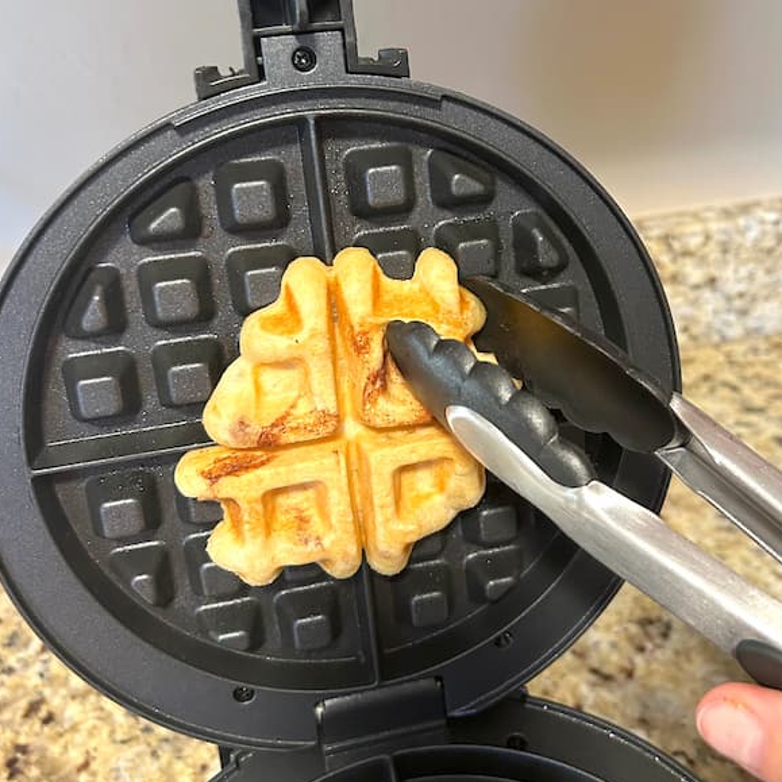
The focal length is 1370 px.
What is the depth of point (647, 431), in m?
0.380
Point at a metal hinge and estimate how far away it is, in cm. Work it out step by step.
Pixel: (382, 719)
Opposite edges: (320, 734), (445, 705)
Size in the image = √((445 − 320)² + (734 − 705)²) = 128 px
True size ≈ 4.1 cm
Distance = focal length × true size ÷ size in the image = 1370 × 4.1 ÷ 128 = 43.9 cm
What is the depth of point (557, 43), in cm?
58.8
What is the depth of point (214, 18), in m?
0.546
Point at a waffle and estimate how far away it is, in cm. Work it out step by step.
Pixel: (332, 426)
Opposite edges: (268, 582), (427, 250)
Size in the image = √((427 − 268)² + (582 − 250)²) = 368 px
True size ≈ 11.1 cm
Distance = focal length × true size ÷ size in the image = 1370 × 11.1 ÷ 368 = 41.3 cm
